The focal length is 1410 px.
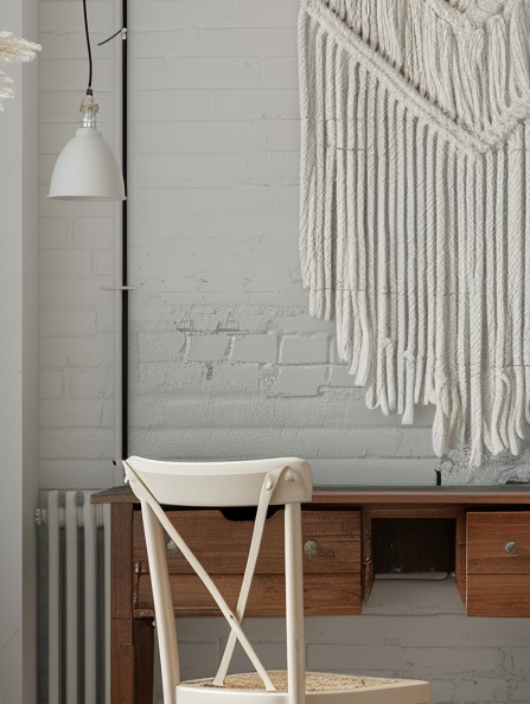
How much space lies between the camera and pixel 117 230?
3.39 m

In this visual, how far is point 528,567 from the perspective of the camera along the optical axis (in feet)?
9.28

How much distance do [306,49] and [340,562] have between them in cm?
123

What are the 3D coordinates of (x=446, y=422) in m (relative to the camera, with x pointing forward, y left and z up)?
(3.27, -0.42, -0.16)

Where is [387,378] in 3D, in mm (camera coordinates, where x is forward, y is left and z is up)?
(3306, -286, -63)

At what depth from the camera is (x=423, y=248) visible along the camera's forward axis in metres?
3.30

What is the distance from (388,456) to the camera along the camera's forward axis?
332 cm

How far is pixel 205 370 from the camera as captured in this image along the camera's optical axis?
133 inches

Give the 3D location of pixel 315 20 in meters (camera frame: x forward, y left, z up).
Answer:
(3.32, -0.12, 0.78)

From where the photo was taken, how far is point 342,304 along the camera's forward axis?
10.9ft

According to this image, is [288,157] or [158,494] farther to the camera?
[288,157]

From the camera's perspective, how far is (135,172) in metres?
3.40

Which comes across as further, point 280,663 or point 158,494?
point 280,663

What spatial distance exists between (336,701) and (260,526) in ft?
1.13

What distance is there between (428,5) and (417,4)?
0.09ft

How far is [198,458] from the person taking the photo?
3353 mm

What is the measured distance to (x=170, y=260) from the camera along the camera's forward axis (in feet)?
11.1

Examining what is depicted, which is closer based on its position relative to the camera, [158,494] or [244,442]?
[158,494]

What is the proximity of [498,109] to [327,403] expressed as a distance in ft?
2.61

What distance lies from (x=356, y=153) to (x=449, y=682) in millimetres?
1259

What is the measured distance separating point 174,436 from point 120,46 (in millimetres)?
932
